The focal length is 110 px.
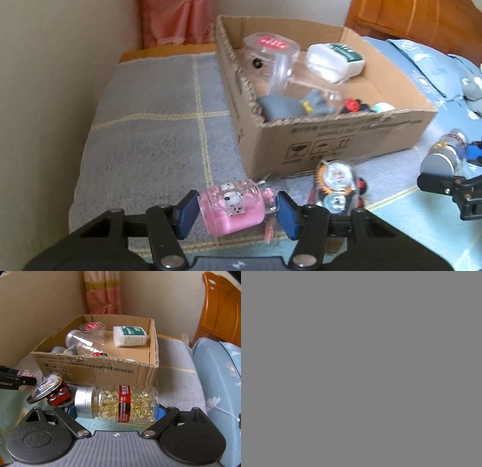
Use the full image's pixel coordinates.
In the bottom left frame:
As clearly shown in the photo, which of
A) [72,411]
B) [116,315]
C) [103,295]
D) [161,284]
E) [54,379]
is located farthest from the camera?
[161,284]

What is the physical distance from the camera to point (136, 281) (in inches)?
27.17

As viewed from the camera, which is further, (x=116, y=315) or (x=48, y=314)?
(x=48, y=314)

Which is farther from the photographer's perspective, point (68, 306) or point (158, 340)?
point (68, 306)

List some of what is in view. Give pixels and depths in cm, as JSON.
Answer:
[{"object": "silver cap", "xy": [84, 402], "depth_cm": 10.5}, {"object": "open brown cardboard box", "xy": [105, 370], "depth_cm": 17.5}]

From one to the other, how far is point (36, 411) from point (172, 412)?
0.369 feet

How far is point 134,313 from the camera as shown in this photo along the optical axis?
0.912m

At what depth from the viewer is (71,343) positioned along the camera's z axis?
0.247 m

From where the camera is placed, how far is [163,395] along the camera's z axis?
0.208 m

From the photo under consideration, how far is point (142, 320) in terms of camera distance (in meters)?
0.327

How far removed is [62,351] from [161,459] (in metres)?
0.248

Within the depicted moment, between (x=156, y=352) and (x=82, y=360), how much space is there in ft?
0.402

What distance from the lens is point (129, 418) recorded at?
109 mm

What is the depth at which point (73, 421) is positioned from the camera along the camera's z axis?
0.225 feet

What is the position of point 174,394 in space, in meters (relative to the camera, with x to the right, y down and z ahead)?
(0.118, 0.042, 0.210)

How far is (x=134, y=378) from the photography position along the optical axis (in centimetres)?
17.3

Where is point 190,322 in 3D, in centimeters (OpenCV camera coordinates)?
(67.3, -48.1, 79.0)

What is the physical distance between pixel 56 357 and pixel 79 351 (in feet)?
0.221
